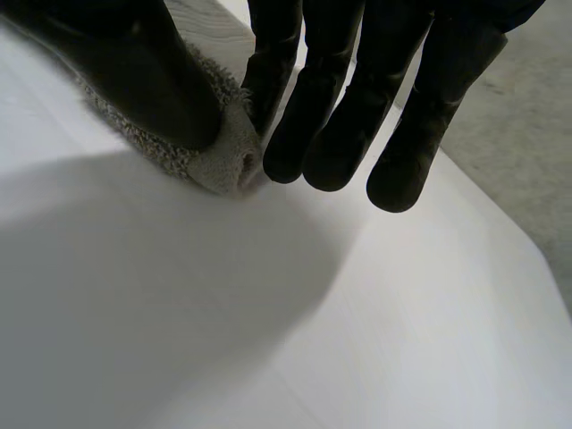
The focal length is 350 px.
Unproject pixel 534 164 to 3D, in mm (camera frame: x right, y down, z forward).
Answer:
(371, -70, 515)

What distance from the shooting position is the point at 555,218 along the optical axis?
523 mm

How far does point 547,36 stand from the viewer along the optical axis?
1.523 feet

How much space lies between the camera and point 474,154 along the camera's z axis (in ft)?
1.795

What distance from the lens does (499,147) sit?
0.528 meters

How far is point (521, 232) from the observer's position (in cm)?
53.1

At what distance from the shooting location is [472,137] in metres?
0.541

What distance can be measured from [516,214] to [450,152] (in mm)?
139

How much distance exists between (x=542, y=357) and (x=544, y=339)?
0.118ft

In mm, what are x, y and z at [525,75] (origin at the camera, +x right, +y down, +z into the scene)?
(340, -190, 487)

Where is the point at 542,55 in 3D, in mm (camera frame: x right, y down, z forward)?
(352, -211, 472)

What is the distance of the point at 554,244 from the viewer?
534 mm

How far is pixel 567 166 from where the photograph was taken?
1.634 feet

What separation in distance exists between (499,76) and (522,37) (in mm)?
52

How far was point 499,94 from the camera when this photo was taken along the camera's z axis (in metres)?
0.508
